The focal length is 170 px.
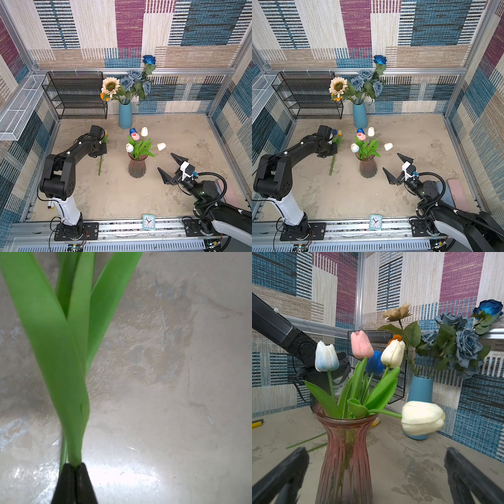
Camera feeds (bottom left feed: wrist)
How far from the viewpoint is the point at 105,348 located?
5.29 inches

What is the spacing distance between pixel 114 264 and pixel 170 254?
1.86 inches

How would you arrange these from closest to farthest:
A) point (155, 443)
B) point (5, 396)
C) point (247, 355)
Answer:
1. point (5, 396)
2. point (155, 443)
3. point (247, 355)

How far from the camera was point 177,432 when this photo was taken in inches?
6.54

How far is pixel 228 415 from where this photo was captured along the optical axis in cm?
18.4

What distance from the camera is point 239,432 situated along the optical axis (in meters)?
0.190

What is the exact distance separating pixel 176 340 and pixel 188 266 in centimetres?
5.5

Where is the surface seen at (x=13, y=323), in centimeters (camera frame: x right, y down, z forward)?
(-8.2, -3.8, 10.5)

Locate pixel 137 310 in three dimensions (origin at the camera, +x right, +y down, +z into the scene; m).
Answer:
(0.008, -0.051, 0.142)

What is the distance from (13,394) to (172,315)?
0.462 feet

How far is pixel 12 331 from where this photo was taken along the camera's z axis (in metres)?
0.105

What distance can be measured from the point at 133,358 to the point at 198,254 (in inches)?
3.68

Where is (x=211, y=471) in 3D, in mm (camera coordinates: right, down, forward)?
(72, 80, 183)

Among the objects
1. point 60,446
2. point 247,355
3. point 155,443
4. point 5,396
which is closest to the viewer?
point 5,396

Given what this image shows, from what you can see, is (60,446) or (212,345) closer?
(60,446)

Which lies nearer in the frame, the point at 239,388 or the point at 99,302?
the point at 99,302

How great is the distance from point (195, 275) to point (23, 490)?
8.52 inches

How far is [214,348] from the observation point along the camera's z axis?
172mm

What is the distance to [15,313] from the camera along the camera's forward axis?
0.105 metres

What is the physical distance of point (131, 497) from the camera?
15.6cm

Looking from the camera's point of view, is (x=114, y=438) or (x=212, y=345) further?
(x=212, y=345)

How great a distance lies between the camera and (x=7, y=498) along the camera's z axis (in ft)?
0.372

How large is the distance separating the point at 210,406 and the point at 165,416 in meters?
0.042
